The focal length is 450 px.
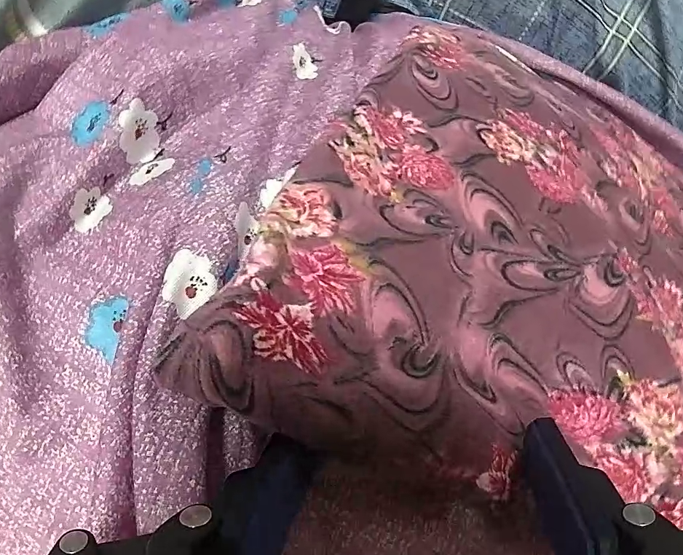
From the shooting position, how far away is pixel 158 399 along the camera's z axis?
0.110 m

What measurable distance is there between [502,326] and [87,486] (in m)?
0.132

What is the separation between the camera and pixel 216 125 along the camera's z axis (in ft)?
0.610

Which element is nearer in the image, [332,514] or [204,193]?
[332,514]

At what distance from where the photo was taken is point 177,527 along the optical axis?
2.87 inches

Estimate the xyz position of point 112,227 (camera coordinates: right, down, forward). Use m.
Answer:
(-0.085, -0.019, 0.150)

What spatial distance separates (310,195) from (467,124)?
0.307ft

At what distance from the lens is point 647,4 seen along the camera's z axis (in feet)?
0.874

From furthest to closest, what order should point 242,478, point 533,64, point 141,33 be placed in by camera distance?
point 533,64, point 141,33, point 242,478

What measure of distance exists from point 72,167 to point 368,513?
6.56 inches

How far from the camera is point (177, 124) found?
0.604 feet

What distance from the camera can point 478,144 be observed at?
18.5 centimetres

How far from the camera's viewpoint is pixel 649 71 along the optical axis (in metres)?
0.292

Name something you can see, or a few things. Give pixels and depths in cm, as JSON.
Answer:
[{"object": "larger lilac cloth", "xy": [31, 288], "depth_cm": 12.9}, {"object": "pink floral garment", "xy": [483, 266], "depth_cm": 14.5}]

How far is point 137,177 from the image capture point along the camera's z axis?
0.165 meters

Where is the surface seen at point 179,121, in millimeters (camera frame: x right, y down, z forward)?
(-75, -70, 185)

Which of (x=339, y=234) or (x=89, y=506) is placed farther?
(x=339, y=234)

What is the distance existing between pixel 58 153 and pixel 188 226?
0.078m
